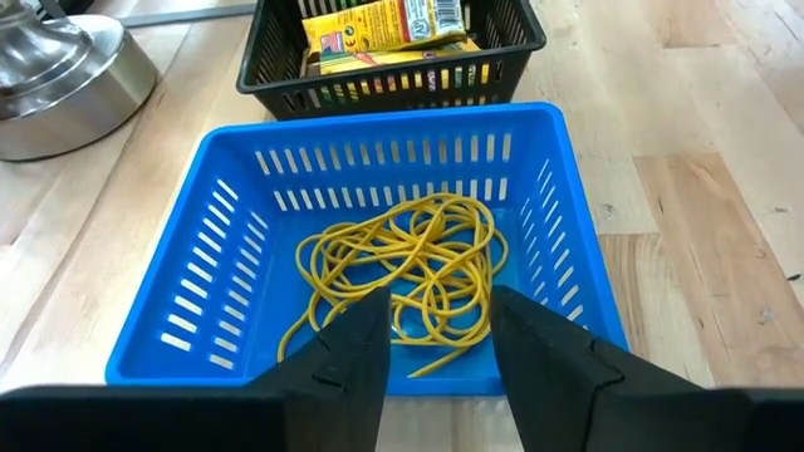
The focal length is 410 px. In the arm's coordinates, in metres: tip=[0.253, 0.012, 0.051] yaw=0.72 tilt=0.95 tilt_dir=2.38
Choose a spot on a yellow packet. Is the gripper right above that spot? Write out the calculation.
Yellow packet: at (390, 24)
Going straight down, the gripper lands at: (450, 366)
Error right in the image ≈ -0.022 m
Error up in the image ≈ 0.179 m
Image right, in the arm's axes = (cos(yaw), sin(yaw)) = (cos(0.72), sin(0.72)) = (0.752, 0.659)
Image up, in the arm's axes = (-sin(yaw), cos(yaw)) = (-0.659, 0.752)
Move = error right · image right + error up · image up = -0.022 · (0.752, 0.659) + 0.179 · (-0.659, 0.752) = (-0.135, 0.120) m
Goal = tip + move = (0.253, 0.012) + (-0.135, 0.120) = (0.118, 0.132) m
Length of the move = √((-0.135)² + 0.120²) = 0.181 m
Lined up (within 0.02 m)? 0.181 ≥ 0.02, so no
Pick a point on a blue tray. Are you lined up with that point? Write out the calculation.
Blue tray: at (285, 177)
Going straight down, the gripper lands at: (450, 366)
Error right in the image ≈ -0.074 m
Error up in the image ≈ 0.084 m
Image right, in the arm's axes = (cos(yaw), sin(yaw)) = (cos(0.72), sin(0.72)) = (0.752, 0.659)
Image up, in the arm's axes = (-sin(yaw), cos(yaw)) = (-0.659, 0.752)
Move = error right · image right + error up · image up = -0.074 · (0.752, 0.659) + 0.084 · (-0.659, 0.752) = (-0.111, 0.014) m
Goal = tip + move = (0.253, 0.012) + (-0.111, 0.014) = (0.142, 0.026) m
Length of the move = √((-0.111)² + 0.014²) = 0.112 m
Lined up (within 0.02 m)? 0.112 ≥ 0.02, so no
